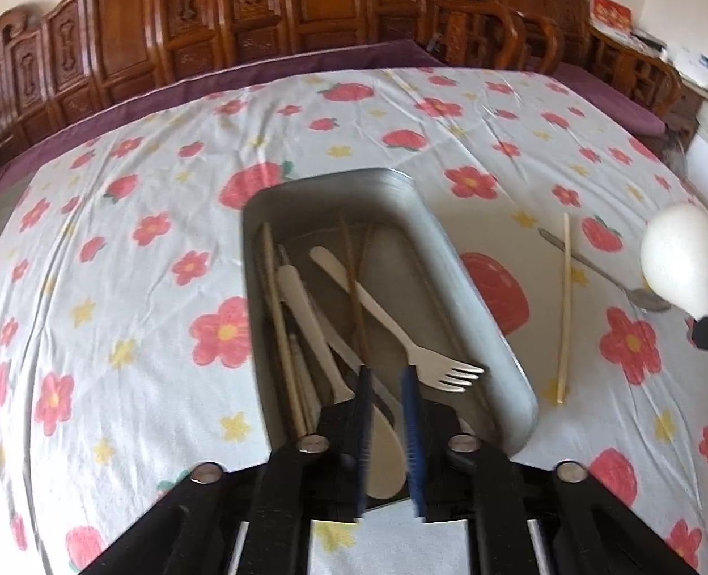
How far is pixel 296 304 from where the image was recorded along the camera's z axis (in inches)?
8.64

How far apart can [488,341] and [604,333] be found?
12.7 cm

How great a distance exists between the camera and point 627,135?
0.439 metres

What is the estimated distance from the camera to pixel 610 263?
0.259 meters

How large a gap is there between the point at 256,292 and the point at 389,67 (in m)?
0.884

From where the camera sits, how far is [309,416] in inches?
7.26

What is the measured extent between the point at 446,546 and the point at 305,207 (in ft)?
0.799

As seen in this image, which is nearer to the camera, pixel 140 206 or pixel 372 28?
pixel 140 206

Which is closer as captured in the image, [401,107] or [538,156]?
[538,156]

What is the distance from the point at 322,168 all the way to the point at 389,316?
0.190 meters

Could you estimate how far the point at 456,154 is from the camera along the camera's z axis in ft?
1.164

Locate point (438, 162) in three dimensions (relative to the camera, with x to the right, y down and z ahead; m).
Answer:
(0.087, -0.132, 0.344)

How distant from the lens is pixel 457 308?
210mm

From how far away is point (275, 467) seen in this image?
7.2 centimetres

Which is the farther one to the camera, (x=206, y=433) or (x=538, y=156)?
(x=538, y=156)

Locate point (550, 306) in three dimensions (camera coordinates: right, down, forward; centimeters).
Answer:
(14.8, 1.5, 23.4)

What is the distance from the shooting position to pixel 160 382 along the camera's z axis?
20.7 centimetres

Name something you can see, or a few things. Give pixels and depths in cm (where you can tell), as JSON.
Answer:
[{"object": "single chopstick", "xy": [565, 312], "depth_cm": 22.9}, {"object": "grey metal utensil box", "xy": [445, 266], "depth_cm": 21.3}, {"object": "cream spoon", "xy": [382, 447]}, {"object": "white fork", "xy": [405, 341], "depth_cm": 21.2}]
